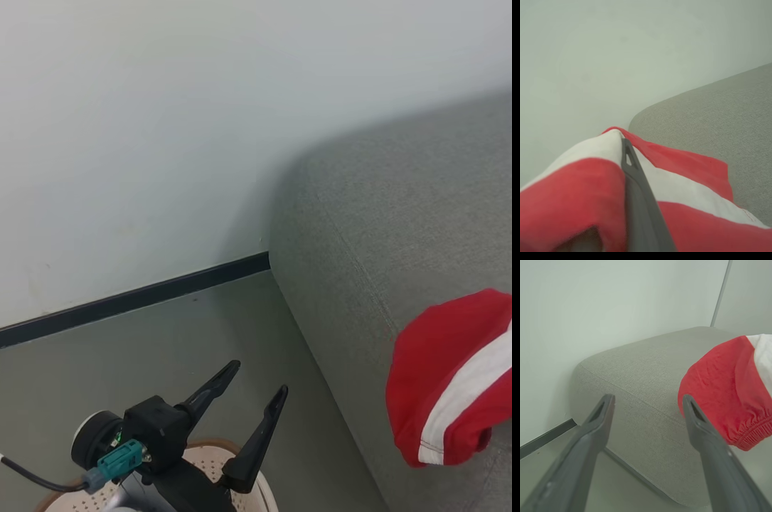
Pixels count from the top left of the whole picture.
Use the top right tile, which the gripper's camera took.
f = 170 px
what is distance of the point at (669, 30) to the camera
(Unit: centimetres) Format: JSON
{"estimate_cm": 51.9}
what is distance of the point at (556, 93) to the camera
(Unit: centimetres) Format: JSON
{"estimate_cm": 55.5}
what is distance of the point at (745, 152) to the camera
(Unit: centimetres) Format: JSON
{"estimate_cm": 26.9}
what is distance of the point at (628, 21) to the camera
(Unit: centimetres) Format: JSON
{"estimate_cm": 49.2}
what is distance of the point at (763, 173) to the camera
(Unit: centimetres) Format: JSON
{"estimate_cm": 23.3}
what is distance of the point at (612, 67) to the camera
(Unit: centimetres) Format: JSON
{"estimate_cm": 54.3}
